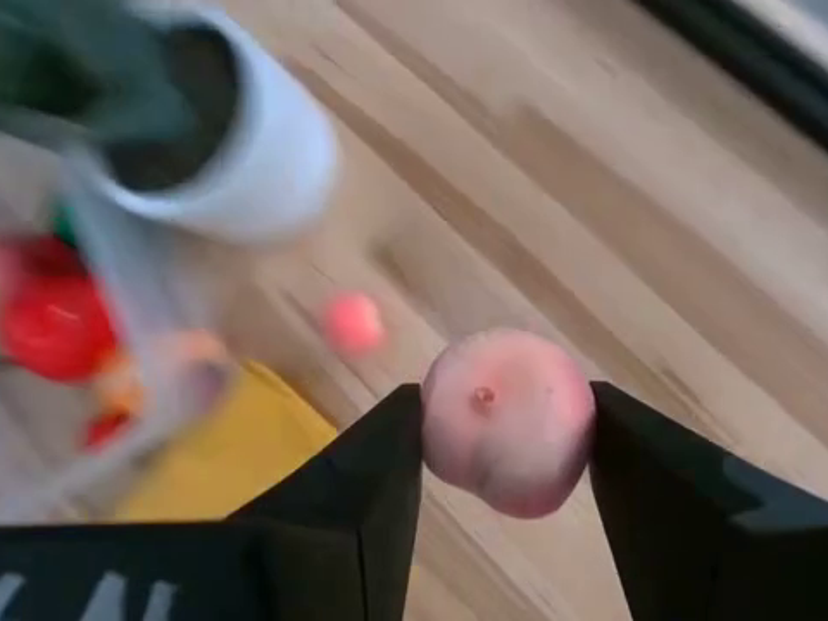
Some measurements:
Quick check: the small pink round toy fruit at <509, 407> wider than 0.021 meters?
Yep.
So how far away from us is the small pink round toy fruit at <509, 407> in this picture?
0.09 meters.
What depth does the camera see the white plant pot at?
0.25 meters.
